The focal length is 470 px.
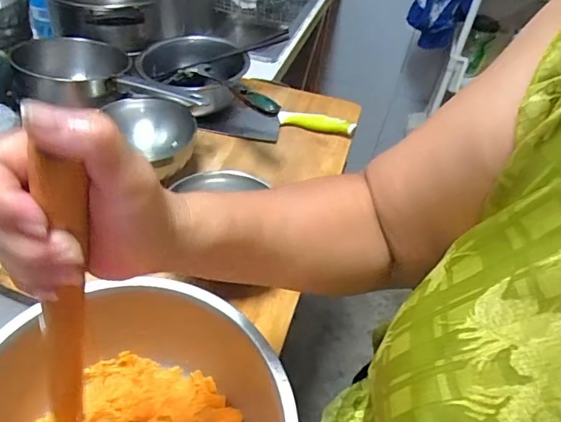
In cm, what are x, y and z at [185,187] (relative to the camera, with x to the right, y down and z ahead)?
(-11.9, -2.8, 55.9)

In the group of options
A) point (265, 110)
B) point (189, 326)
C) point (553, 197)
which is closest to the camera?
point (553, 197)

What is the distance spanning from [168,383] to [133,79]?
43.1cm

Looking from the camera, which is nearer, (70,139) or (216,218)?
(70,139)

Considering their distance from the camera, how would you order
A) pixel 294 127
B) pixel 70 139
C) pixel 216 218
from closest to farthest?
pixel 70 139
pixel 216 218
pixel 294 127

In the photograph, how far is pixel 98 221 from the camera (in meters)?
0.221

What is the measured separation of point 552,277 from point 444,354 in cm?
5.6

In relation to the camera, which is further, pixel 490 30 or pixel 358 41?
pixel 358 41

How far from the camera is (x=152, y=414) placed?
44.0 centimetres

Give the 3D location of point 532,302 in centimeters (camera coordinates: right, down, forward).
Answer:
(9.9, 3.7, 20.4)

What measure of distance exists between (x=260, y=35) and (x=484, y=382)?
1.522 m

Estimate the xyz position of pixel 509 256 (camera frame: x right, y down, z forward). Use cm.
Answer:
(10.0, 2.1, 22.6)

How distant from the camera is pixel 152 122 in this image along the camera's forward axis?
2.177 feet

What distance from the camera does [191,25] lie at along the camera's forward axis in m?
1.460

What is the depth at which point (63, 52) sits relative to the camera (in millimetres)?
723

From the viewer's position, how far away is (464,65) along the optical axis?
1.340 meters

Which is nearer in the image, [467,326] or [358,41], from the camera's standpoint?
[467,326]

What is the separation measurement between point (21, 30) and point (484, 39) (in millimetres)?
1204

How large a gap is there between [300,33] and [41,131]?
0.991 meters

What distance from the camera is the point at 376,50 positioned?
1745mm

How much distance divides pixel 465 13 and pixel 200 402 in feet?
3.884

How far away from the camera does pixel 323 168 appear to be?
2.367 feet

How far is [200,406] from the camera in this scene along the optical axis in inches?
17.96
